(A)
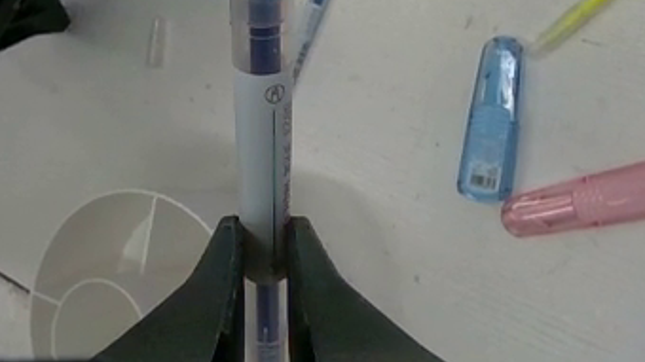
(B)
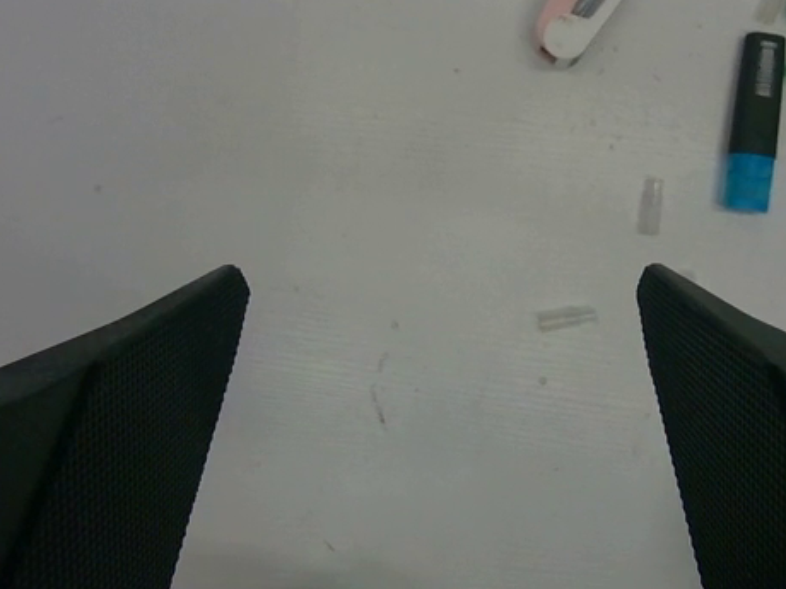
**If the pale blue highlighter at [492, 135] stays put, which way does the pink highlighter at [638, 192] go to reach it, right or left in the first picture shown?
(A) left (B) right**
A

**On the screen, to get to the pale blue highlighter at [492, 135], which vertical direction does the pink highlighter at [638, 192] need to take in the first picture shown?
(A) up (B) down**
A

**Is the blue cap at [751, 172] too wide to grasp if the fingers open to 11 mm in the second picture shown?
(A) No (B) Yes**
B

